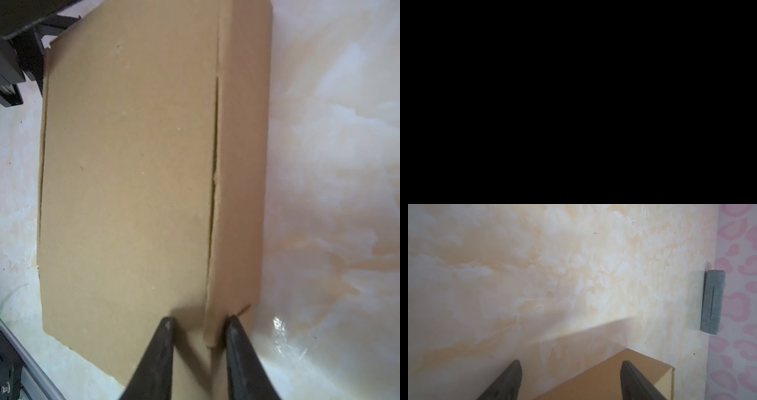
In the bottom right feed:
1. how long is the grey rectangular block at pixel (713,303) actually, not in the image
6 inches
